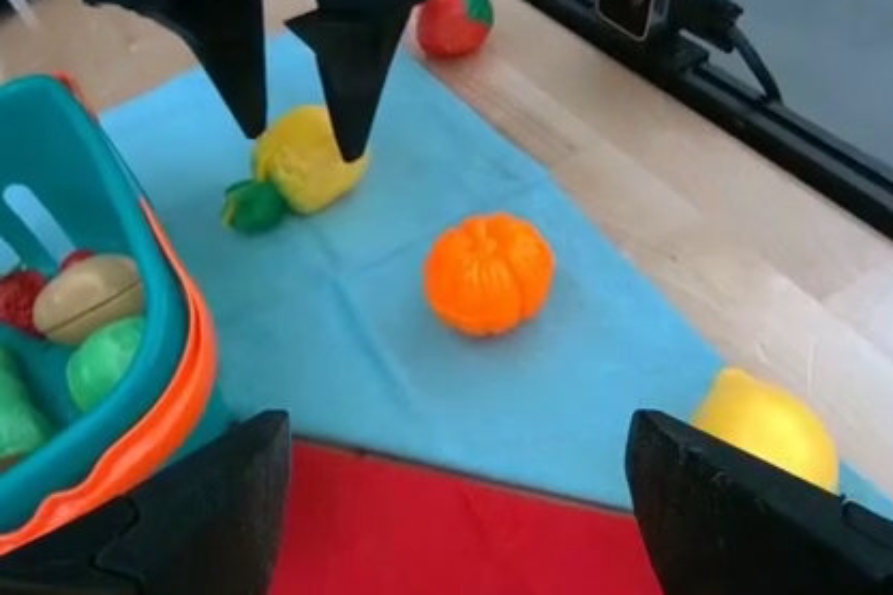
How far is it, along the gripper's heading, from the fingertips to the produce at pixel [491, 262]? A rough figure will do.
Answer: 17 cm
How far is it, along the gripper's heading, from the fingertips to the round green toy fruit at pixel [101, 360]? A rough figure will do.
Answer: 15 cm
How far is it, along the gripper's heading, from the fingertips to the strawberry at pixel [5, 298]? A rough figure will do.
Answer: 22 cm
